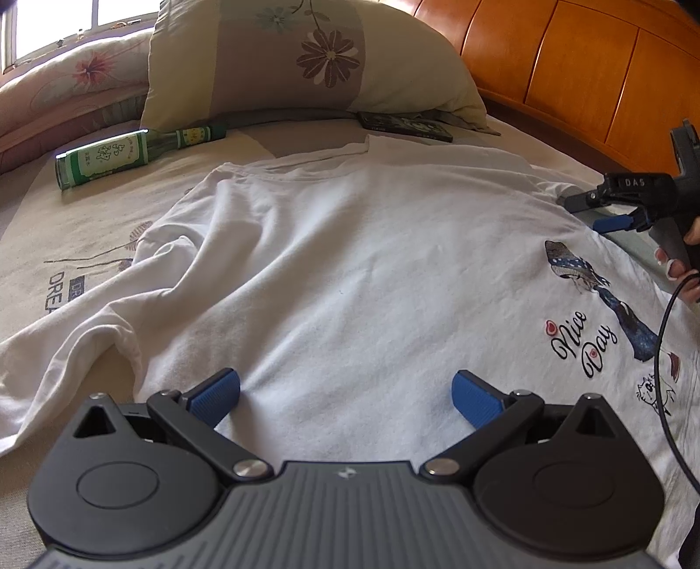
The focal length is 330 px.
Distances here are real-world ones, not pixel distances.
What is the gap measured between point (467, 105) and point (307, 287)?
0.591 meters

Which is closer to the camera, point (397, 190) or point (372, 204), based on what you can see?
point (372, 204)

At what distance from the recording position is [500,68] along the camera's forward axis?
70.2cm

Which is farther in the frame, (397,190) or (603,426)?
(397,190)

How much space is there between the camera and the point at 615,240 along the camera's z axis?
0.307 meters

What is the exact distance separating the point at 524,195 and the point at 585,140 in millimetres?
524

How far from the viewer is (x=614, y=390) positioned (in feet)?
0.510

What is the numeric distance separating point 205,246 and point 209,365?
0.080 m

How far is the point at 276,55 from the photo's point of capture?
0.377 meters

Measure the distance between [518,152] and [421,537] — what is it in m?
0.653

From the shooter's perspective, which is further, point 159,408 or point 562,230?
point 562,230

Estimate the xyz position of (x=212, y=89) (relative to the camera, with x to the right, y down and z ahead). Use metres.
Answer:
(-0.188, -0.289, 0.364)

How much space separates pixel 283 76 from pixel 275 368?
17.30 inches

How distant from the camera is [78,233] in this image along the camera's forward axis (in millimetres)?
220

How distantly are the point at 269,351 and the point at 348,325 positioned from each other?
0.148ft

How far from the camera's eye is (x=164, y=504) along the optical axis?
0.045 metres

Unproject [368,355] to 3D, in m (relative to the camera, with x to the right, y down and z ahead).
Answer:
(0.011, 0.031, 0.165)

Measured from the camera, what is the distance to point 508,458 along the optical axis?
5.8 centimetres

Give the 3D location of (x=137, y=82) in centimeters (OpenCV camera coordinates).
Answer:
(-40.8, -41.5, 43.5)

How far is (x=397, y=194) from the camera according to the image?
0.961 feet

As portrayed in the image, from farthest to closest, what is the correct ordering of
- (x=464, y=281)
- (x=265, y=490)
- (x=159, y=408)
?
(x=464, y=281) → (x=159, y=408) → (x=265, y=490)

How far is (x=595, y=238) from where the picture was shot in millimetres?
296

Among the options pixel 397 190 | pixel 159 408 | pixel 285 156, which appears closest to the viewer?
pixel 159 408
